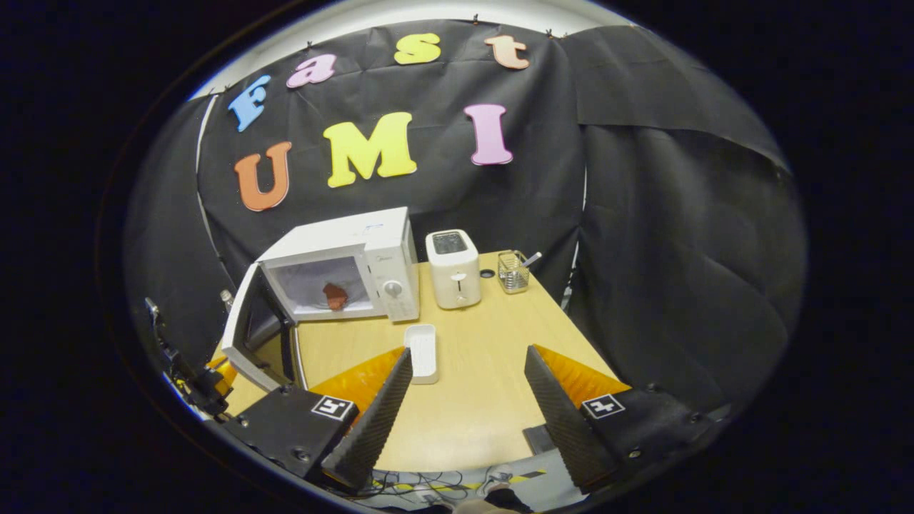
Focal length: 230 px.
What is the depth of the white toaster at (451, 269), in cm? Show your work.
True size ≈ 12.0 cm
Edge pixels: (431, 273), (479, 264)
Size in the image = √((479 − 431)² + (273 − 264)²) = 49 px
Distance from the camera = focal length × true size ÷ size in the image = 230 × 12.0 ÷ 49 = 56.3 cm
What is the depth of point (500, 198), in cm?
89.1
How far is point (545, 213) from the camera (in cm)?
93.0
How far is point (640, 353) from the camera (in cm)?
61.4
